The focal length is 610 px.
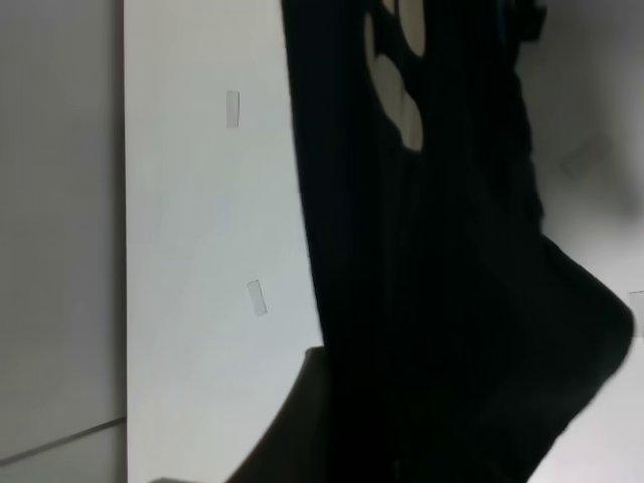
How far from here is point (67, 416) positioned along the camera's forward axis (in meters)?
0.612

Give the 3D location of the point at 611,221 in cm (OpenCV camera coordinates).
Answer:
(19.2, -1.1, 40.8)

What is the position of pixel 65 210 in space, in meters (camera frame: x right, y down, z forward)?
(-0.243, -0.026, 0.588)

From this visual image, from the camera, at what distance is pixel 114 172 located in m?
0.628

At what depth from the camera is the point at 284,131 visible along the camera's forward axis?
50.8cm

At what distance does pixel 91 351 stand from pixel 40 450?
101 mm

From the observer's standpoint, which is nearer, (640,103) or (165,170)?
(640,103)

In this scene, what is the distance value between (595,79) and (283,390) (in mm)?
330

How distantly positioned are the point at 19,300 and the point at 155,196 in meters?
0.150

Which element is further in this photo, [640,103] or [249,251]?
[249,251]

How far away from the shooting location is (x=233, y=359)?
0.530m

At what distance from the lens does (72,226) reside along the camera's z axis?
0.596 m

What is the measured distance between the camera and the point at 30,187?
0.551 m

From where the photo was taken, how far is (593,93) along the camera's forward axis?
1.354 ft

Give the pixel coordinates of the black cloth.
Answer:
(443, 252)

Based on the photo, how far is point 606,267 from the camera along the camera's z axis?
40.9 centimetres

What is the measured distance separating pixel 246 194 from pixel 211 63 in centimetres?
12.0
